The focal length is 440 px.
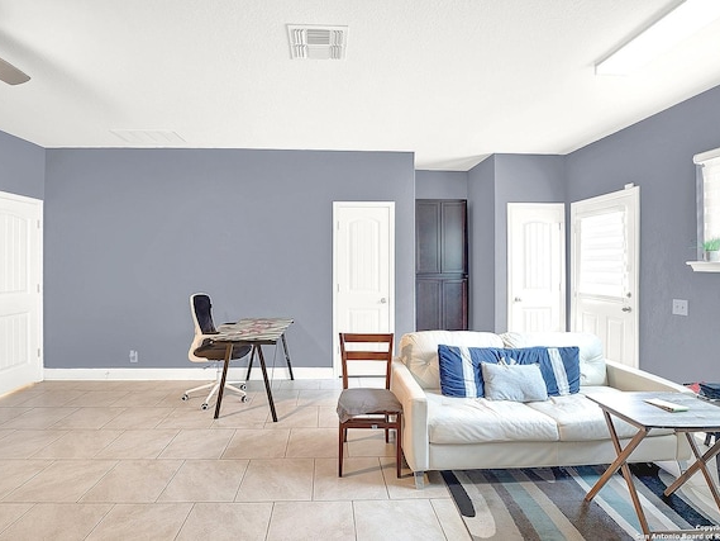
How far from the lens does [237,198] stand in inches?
206

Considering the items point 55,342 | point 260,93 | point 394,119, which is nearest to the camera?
point 260,93

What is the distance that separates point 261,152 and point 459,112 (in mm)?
2402

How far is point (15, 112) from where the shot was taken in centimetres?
391

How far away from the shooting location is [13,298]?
461 centimetres

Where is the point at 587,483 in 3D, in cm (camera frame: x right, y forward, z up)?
(138, 273, -129)

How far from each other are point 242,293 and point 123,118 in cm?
219

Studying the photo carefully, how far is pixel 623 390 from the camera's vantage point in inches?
127

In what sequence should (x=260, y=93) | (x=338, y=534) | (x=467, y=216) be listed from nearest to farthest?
1. (x=338, y=534)
2. (x=260, y=93)
3. (x=467, y=216)

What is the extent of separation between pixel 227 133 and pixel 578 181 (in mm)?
4064

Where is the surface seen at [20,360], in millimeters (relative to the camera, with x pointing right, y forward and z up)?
(-3694, 4723, -978)

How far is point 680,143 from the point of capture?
12.5 feet

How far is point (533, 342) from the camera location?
341 cm

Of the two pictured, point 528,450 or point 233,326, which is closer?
point 528,450

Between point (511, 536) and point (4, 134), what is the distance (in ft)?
18.6

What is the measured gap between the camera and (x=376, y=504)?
8.18 ft

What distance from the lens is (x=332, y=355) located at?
207 inches

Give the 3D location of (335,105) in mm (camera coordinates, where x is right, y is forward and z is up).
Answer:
(-210, 3822, 1420)

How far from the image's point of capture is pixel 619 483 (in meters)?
2.73

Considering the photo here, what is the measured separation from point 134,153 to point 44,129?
0.91m

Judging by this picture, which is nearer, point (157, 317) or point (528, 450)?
point (528, 450)

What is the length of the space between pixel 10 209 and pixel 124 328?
170 cm

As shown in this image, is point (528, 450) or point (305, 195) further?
point (305, 195)
